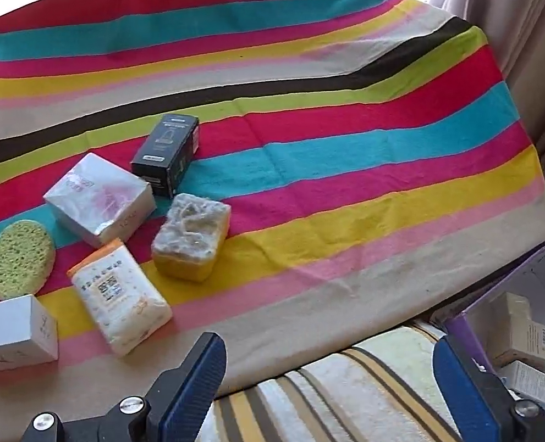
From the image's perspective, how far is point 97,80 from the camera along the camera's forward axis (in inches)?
17.71

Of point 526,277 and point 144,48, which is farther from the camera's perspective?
point 144,48

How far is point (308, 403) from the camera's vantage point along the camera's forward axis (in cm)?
17.0

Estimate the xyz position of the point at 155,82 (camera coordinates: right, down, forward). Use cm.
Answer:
(-17.9, -20.5, 45.3)

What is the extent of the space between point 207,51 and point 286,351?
502 millimetres

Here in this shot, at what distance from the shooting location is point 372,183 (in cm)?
35.0

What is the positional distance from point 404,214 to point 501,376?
22.5 cm

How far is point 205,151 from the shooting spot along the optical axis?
35.7cm

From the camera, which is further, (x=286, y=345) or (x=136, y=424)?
(x=286, y=345)

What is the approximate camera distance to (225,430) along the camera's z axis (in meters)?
0.160

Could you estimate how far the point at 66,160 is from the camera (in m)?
0.336

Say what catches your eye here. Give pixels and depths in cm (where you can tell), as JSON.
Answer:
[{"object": "yellow sponge block", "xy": [191, 236], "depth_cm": 25.0}, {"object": "silver-white box", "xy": [100, 200], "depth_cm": 25.7}, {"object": "black box", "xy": [166, 154], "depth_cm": 29.1}, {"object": "small white box", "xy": [7, 333]}, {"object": "striped cloth", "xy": [334, 154], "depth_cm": 37.5}, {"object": "orange-white packet", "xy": [120, 296], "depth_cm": 21.4}]

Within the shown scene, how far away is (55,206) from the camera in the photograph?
0.251m

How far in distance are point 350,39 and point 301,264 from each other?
46.8 centimetres

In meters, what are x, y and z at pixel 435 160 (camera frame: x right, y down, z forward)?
(0.207, -0.082, 0.397)

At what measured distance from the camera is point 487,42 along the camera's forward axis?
1.321 feet

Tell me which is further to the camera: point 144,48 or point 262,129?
point 144,48

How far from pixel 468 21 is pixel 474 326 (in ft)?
1.617
